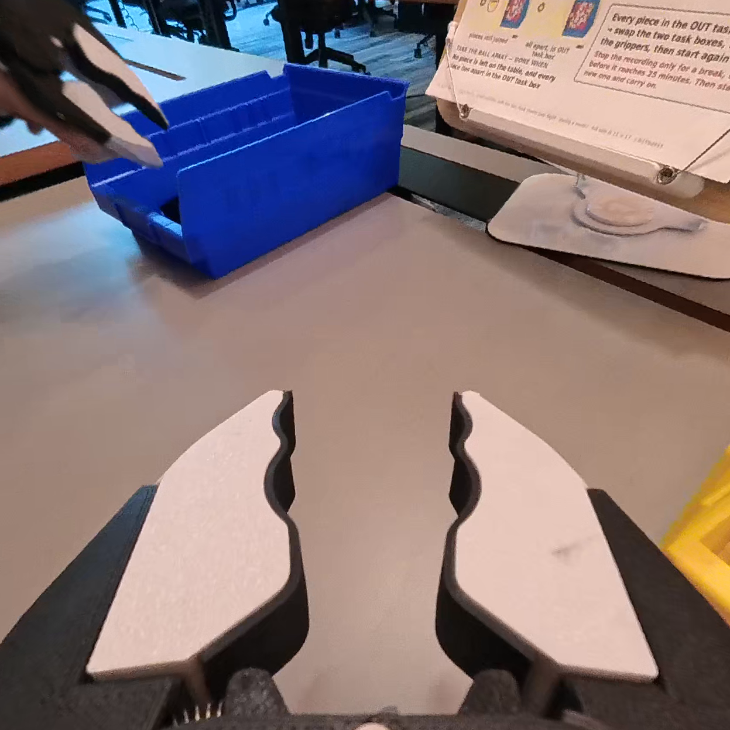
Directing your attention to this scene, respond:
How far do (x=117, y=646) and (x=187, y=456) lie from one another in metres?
0.043

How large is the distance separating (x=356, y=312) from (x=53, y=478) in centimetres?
25.4

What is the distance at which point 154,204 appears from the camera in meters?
0.590

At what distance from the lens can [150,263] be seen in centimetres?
51.2

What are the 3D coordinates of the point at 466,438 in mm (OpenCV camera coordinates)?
(23, 17, 104)

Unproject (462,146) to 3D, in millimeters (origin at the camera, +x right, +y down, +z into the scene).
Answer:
(132, -288, 677)

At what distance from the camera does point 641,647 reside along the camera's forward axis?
0.195 ft

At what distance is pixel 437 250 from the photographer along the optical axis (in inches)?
18.92

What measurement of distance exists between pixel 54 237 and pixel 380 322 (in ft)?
1.411

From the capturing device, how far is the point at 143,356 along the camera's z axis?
39.4 centimetres

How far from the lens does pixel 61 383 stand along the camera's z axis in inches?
14.87

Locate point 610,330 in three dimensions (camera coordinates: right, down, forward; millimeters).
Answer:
(188, -24, 365)

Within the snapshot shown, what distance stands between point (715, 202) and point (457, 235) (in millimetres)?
229

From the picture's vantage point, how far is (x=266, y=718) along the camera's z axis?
48mm

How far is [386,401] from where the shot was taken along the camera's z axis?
1.080 feet

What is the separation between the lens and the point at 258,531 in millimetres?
79
